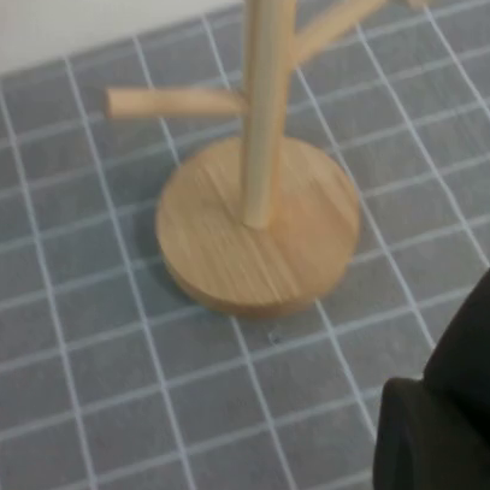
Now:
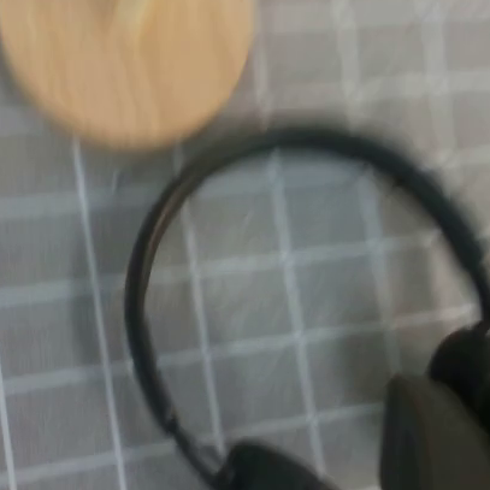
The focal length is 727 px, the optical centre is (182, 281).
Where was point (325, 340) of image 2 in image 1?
out of view
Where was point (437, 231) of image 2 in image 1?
out of view
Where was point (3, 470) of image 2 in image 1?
out of view
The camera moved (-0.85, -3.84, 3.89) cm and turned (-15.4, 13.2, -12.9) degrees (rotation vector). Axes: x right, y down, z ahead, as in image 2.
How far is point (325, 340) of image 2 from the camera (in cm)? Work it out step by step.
In image 1: out of view, so can't triangulate
Depth by eye ≈ 36.7 cm
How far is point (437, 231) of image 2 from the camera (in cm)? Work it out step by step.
In image 1: out of view, so can't triangulate
Depth by eye ≈ 38.3 cm
